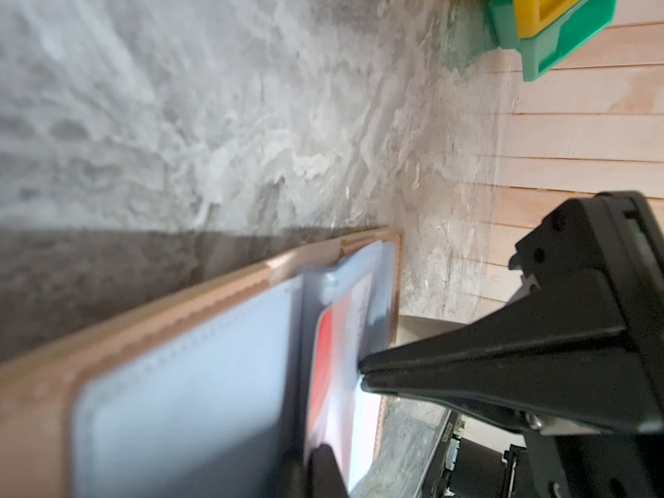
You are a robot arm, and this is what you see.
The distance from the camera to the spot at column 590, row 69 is 64 cm.
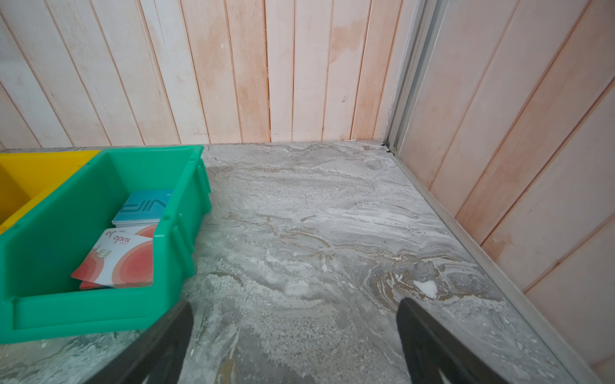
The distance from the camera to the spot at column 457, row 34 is 33 cm.
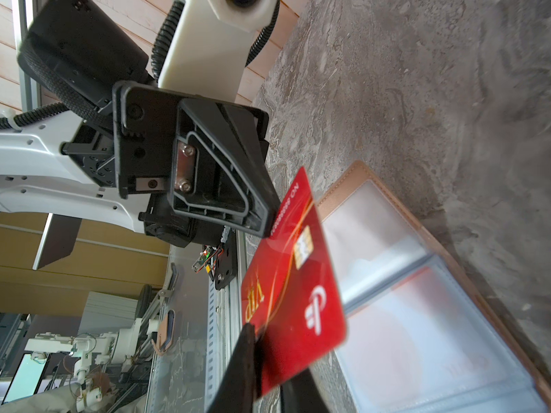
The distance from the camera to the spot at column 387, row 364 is 14 cm.
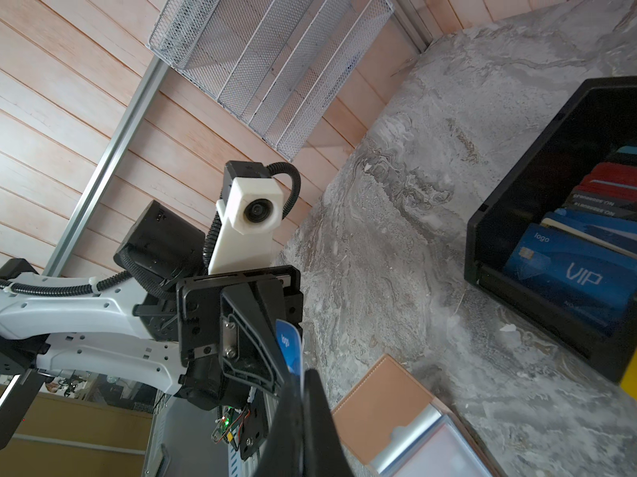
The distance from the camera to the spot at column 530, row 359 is 25 cm.
